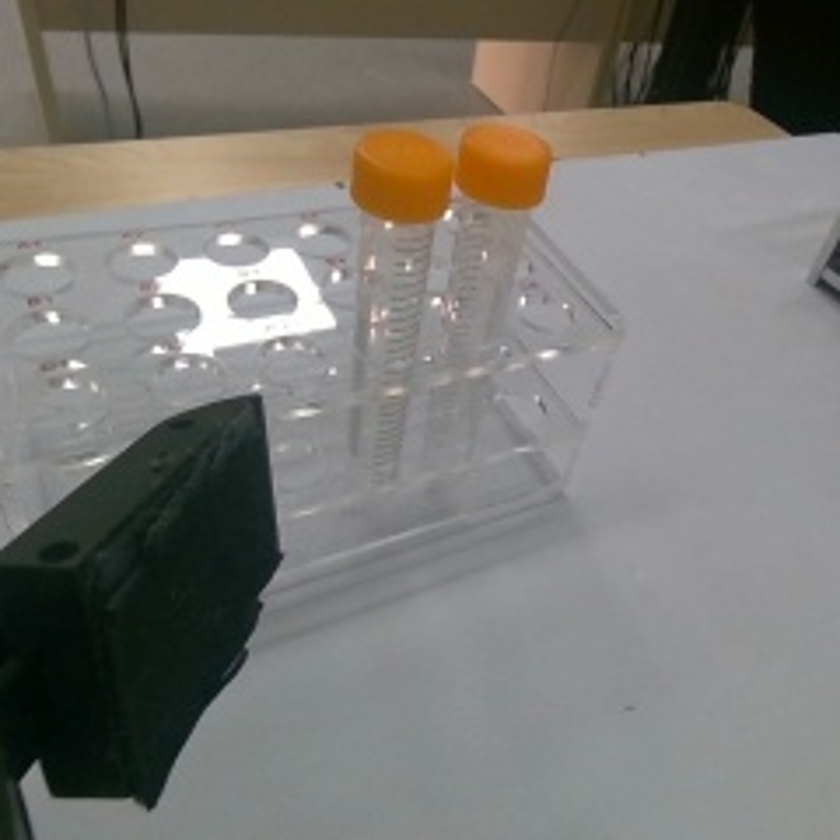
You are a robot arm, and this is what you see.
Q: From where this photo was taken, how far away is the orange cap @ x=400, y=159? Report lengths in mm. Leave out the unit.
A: 153
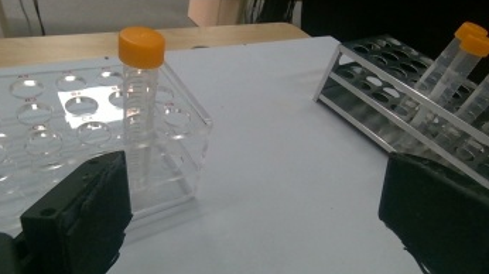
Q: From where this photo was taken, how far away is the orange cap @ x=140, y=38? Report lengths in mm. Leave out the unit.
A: 136
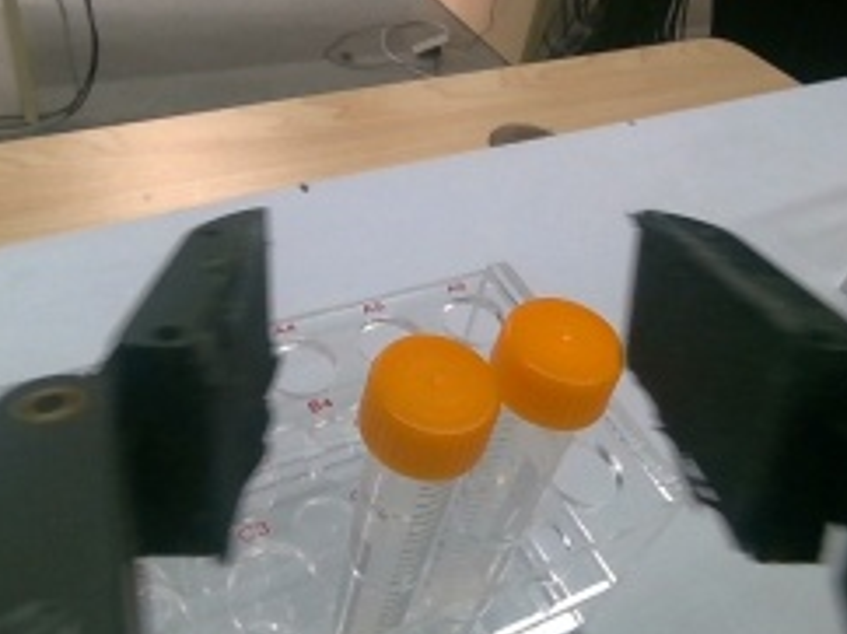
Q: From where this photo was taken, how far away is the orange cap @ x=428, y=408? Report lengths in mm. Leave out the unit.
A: 111
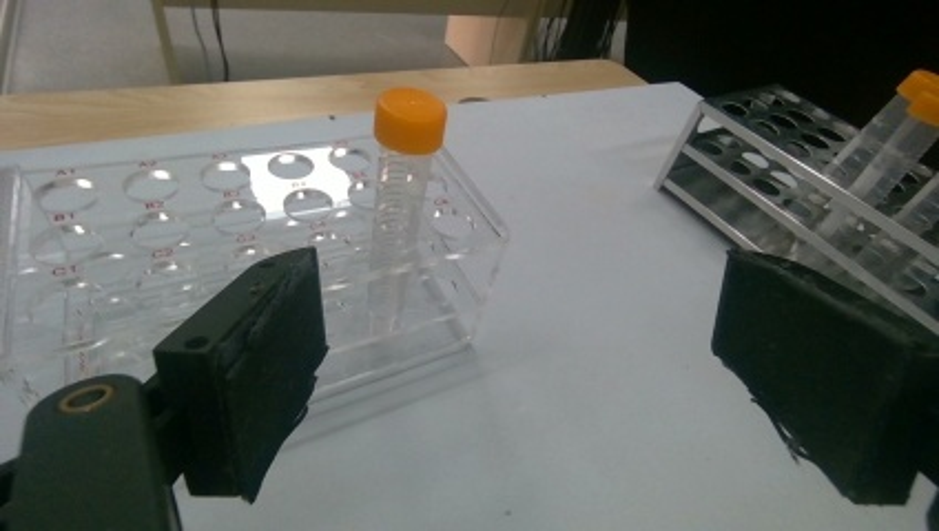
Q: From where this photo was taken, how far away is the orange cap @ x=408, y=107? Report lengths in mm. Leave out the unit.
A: 136
